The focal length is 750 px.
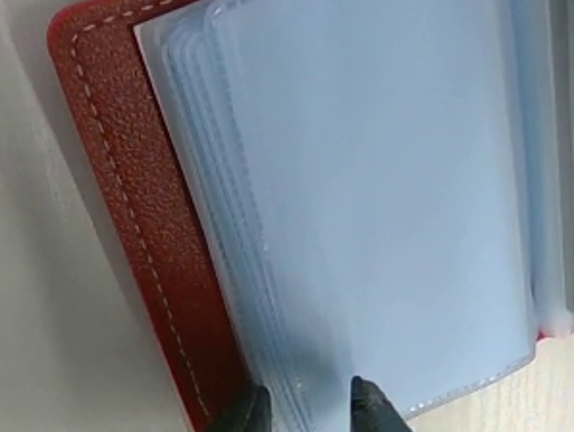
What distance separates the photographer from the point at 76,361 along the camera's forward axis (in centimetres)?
12.9

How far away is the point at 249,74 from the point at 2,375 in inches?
2.52

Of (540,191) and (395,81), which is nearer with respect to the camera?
(395,81)

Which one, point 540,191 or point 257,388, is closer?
point 257,388

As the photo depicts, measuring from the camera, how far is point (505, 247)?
15.9 cm

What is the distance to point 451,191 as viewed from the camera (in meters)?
0.149

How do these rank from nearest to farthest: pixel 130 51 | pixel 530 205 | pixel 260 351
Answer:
pixel 130 51, pixel 260 351, pixel 530 205

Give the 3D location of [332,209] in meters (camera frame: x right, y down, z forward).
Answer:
(0.008, -0.001, 0.138)

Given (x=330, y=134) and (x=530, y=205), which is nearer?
(x=330, y=134)

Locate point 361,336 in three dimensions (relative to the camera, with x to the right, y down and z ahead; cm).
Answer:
(1.5, 2.4, 14.9)

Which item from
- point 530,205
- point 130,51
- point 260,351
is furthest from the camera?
point 530,205

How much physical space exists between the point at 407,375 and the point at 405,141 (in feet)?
0.165

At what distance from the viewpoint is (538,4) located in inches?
5.67

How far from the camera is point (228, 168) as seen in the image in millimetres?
126

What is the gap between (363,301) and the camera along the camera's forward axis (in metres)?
0.147

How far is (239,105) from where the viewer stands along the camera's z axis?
0.124 m

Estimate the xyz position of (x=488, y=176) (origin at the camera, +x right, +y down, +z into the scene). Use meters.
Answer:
(0.040, -0.008, 0.152)

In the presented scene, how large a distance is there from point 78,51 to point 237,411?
0.061m

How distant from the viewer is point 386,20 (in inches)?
5.21

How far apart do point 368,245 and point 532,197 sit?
0.042 m

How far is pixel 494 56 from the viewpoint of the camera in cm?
14.4

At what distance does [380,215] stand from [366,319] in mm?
21

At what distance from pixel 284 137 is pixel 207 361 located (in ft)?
0.142
